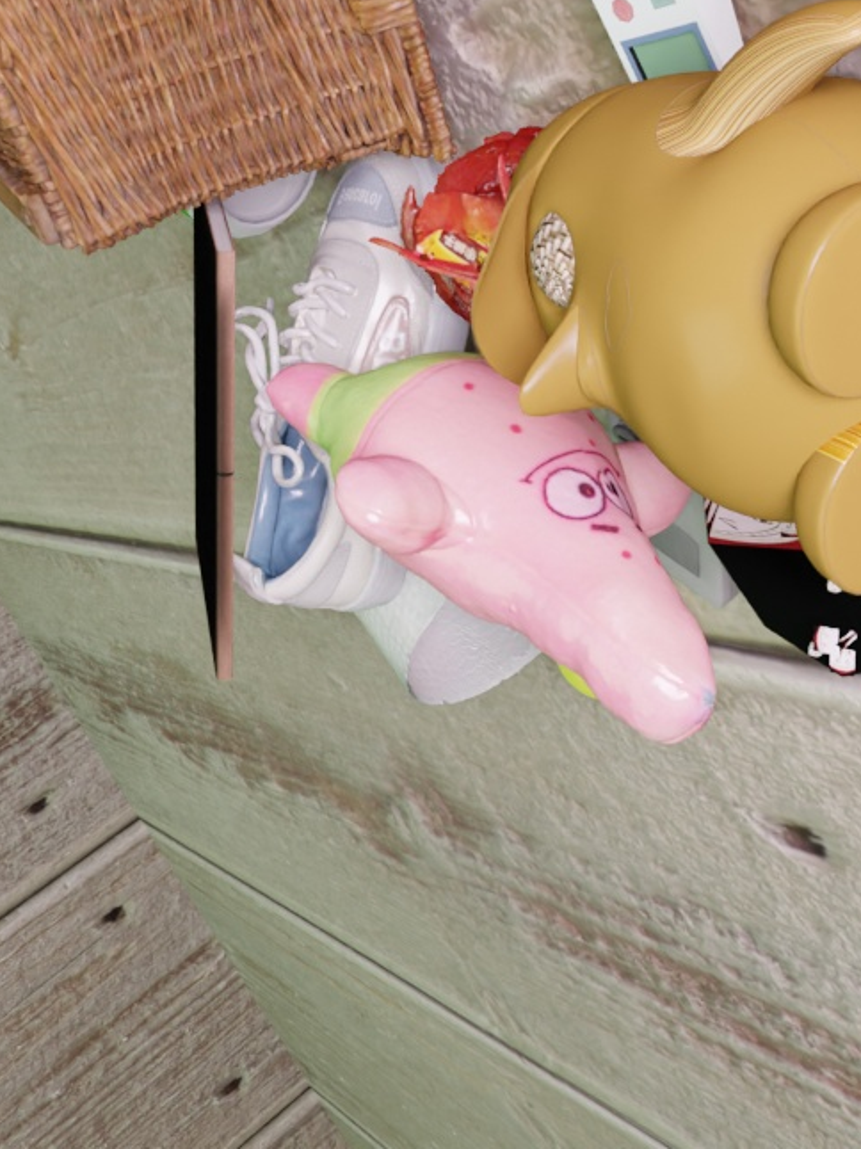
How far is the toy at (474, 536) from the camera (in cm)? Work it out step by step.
Edge pixels: (267, 381), (717, 689)
Real span ≈ 22.5 cm
Span in pixels = √((717 − 267)² + (689 − 381)²) = 545 px
Focal length ≈ 1630 px
Depth = focal length × real span / span in pixels = 1630 × 22.5 / 545 = 67.3 cm
